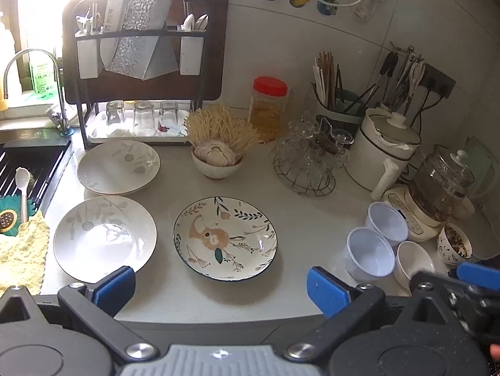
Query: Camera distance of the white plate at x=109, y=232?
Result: 470 mm
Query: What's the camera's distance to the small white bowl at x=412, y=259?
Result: 507 mm
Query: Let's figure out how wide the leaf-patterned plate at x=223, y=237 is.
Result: 183 mm
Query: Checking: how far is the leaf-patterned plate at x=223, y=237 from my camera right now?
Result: 498 mm
